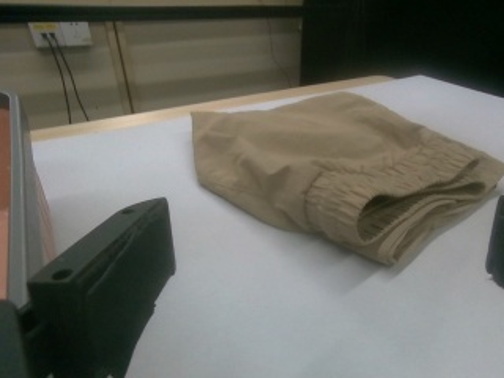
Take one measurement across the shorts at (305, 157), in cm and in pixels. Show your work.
True span ≈ 27.5 cm
Edge pixels: (191, 117), (466, 213)
Apparent span = sqrt((466 - 191)^2 + (213 - 117)^2) = 291 px
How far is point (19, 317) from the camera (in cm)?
5.6
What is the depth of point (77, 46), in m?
1.21
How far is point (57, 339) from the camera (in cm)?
5.9
